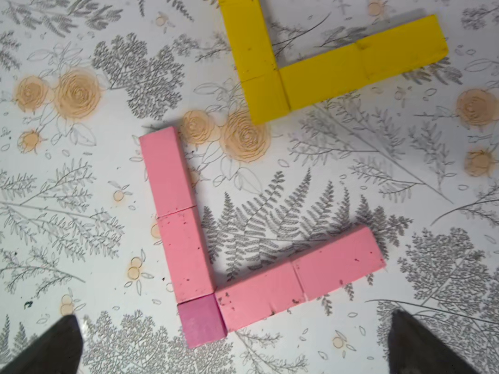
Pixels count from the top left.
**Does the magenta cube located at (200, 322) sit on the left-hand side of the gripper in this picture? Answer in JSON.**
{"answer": true}

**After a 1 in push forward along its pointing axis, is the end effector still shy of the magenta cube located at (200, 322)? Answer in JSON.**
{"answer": true}

